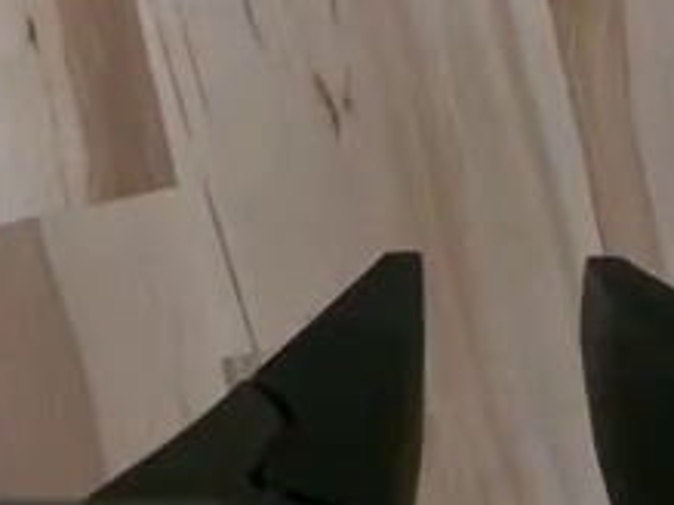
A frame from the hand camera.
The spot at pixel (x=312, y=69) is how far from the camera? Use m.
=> Approx. 0.216 metres
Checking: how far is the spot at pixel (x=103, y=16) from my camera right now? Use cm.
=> Approx. 22.2 centimetres
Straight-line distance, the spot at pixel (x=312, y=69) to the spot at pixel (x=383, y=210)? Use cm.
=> Approx. 3.4 centimetres
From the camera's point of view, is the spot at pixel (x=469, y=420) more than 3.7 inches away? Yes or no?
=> Yes
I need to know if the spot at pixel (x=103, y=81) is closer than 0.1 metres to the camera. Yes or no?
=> No
